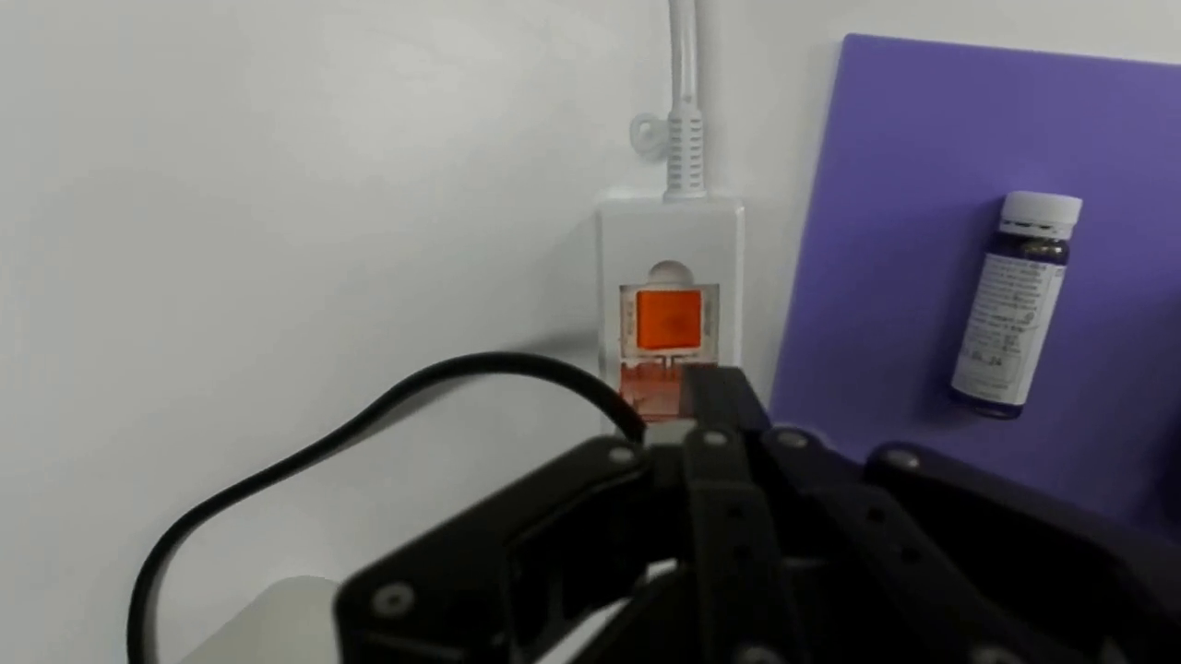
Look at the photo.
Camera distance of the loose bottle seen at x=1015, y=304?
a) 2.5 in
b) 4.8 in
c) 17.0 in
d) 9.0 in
d
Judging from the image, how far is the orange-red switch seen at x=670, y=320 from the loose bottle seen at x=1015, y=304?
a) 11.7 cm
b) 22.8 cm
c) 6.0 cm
a
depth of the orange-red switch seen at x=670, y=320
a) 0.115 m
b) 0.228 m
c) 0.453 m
b
